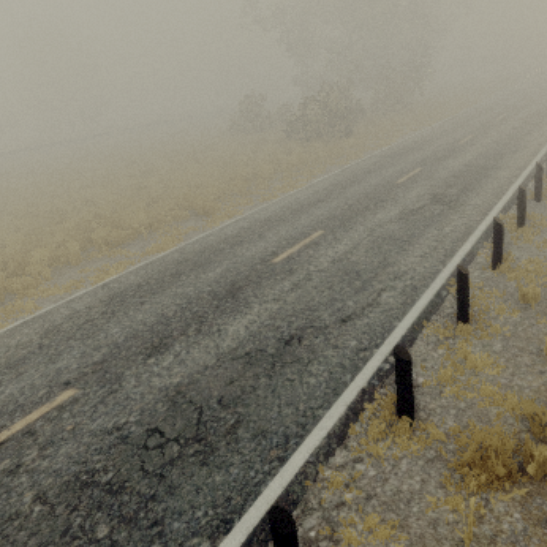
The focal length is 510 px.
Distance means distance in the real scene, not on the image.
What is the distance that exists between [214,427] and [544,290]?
6309mm

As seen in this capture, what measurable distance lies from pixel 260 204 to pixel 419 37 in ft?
101

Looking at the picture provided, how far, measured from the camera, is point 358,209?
14304 mm

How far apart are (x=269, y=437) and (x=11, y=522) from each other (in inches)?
109

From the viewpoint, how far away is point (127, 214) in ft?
57.3

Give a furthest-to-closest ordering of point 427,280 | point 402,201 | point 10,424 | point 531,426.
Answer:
point 402,201 > point 427,280 > point 10,424 > point 531,426

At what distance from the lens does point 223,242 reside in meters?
13.3

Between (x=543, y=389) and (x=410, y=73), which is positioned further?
(x=410, y=73)

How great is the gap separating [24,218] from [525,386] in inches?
717

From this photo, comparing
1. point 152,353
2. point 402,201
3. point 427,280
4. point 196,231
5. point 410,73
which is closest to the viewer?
point 152,353

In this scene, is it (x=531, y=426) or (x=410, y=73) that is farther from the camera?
(x=410, y=73)

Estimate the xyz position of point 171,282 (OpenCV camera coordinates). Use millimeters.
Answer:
(-2171, 196, 11033)

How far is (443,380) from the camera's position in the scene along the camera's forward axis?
21.8ft

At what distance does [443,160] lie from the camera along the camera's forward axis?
1916 cm

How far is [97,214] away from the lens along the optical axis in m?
18.1

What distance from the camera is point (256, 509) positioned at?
16.3 ft

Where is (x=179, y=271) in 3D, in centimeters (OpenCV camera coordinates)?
(-212, -5, 1168)

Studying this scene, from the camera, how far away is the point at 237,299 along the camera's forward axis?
9585 millimetres

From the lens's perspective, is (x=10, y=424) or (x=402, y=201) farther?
(x=402, y=201)

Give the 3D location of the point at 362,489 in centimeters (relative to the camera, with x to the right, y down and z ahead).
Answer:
(95, 226, 521)

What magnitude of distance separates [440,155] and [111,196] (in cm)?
1339

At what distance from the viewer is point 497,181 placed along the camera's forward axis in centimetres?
1551
